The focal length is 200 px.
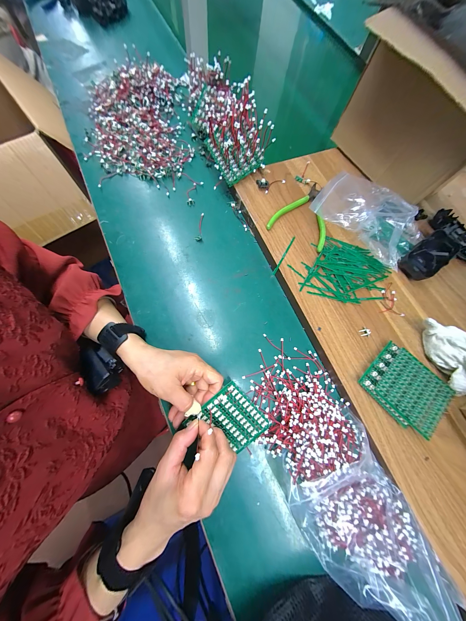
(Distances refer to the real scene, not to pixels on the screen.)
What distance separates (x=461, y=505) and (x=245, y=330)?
14.04 inches

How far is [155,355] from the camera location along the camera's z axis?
247 mm

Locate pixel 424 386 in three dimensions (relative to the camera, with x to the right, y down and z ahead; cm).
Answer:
(26.2, 10.4, 26.9)

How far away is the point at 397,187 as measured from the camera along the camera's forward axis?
0.386 m

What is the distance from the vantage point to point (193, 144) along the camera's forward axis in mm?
451

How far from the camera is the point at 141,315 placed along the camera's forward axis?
0.323 metres

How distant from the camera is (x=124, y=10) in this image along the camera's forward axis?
1.924ft

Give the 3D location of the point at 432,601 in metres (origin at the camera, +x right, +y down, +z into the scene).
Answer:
(0.209, 0.305, 0.205)

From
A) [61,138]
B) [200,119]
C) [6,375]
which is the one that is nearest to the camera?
[6,375]

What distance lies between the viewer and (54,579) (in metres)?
0.214

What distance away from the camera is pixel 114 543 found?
20.2cm

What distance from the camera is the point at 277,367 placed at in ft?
1.014

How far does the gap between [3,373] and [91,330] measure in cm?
11.1

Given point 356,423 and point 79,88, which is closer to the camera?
point 356,423

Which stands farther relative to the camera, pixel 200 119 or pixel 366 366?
pixel 200 119

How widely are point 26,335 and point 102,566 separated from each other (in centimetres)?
23.6

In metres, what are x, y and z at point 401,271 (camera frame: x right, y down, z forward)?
(0.294, -0.069, 0.344)

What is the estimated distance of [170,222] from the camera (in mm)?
387

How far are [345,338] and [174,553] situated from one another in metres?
0.669

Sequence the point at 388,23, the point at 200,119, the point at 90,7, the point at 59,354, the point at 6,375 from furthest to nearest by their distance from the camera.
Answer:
the point at 90,7 → the point at 200,119 → the point at 388,23 → the point at 59,354 → the point at 6,375

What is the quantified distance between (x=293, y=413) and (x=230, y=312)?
178mm

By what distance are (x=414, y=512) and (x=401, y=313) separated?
26.6 cm

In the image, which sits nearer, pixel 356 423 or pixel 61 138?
pixel 356 423
